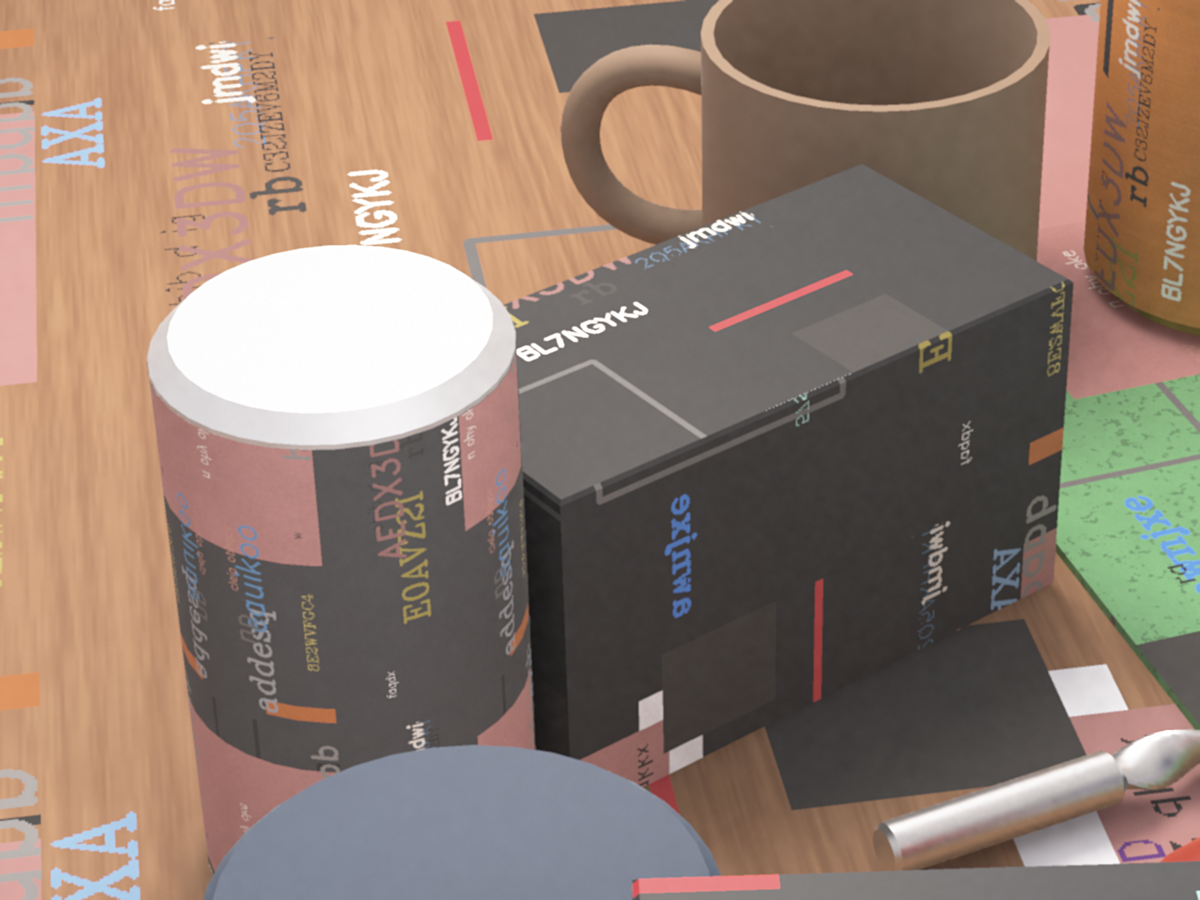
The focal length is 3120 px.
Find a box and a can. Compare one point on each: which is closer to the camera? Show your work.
Box: pixel (779, 464), depth ~ 61.8 cm
Can: pixel (341, 520), depth ~ 54.0 cm
Comparison: 54.0 < 61.8
Answer: can
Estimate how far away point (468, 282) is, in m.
0.57
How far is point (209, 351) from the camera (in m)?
0.55
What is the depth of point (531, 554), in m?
0.60
